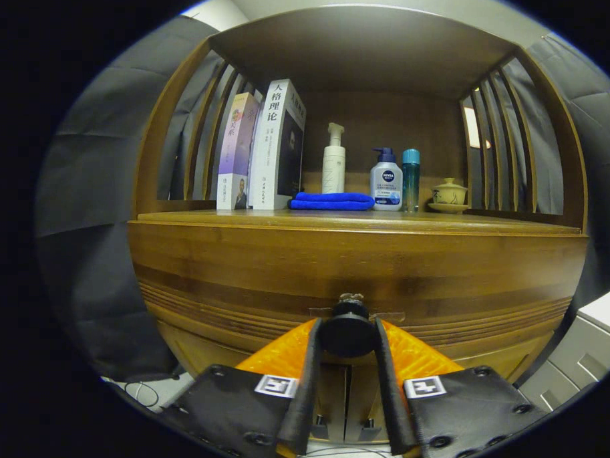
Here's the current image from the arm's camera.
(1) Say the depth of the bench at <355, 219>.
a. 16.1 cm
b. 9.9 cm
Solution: a
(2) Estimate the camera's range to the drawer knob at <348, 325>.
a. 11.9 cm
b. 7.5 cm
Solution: a
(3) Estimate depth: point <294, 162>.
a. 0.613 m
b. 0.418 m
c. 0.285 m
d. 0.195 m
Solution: b
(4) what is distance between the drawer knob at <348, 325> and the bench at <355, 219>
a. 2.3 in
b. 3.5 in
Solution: b
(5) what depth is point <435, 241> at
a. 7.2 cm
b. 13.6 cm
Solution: b
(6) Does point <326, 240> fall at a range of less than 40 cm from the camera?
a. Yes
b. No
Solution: a
